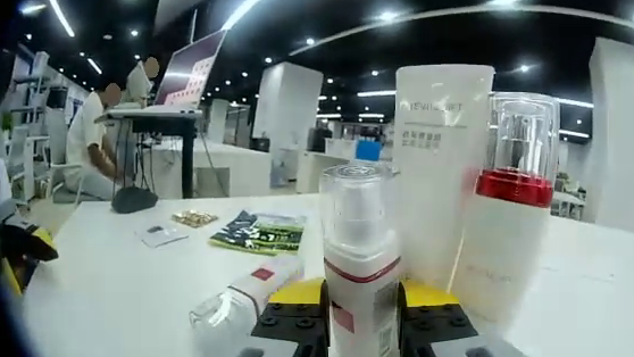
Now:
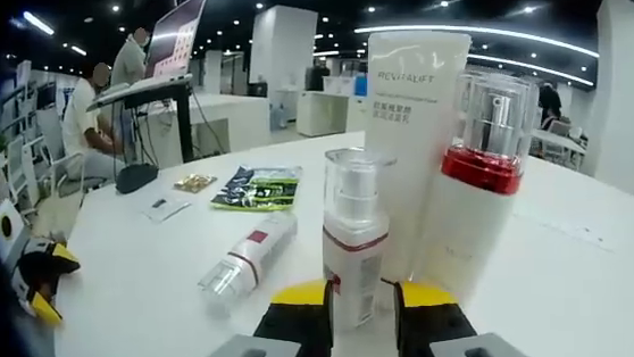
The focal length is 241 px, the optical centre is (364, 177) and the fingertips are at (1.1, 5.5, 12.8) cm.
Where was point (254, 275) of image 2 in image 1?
[256, 311]
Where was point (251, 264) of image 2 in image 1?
[254, 300]
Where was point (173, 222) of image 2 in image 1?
[168, 250]
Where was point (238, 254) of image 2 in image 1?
[238, 288]
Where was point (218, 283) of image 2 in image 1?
[214, 315]
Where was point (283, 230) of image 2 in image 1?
[290, 271]
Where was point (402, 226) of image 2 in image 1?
[434, 258]
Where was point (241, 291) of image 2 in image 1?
[240, 326]
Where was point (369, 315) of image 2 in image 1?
[388, 349]
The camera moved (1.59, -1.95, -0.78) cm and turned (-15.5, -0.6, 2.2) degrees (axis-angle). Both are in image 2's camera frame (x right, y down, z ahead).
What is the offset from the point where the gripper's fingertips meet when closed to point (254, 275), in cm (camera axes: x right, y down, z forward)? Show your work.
Same point in image 1: (256, 311)
Lens distortion: too large to triangulate
Estimated depth ≈ 15.9 cm
Right of the camera ≈ -8.3 cm
Down from the camera ≈ 7.5 cm
From the fingertips = (right, down, depth) - fingertips = (-8.3, 7.5, 15.9) - (1.1, 5.5, 12.8) = (-9.4, 2.0, 3.1) cm
Between the fingers? no
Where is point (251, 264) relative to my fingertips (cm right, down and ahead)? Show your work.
Same point in image 1: (254, 300)
Lens distortion: too large to triangulate
Estimated depth ≈ 15.8 cm
Right of the camera ≈ -8.4 cm
Down from the camera ≈ 6.6 cm
From the fingertips = (right, down, depth) - fingertips = (-8.4, 6.6, 15.8) - (1.1, 5.5, 12.8) = (-9.5, 1.1, 3.0) cm
Between the fingers? no
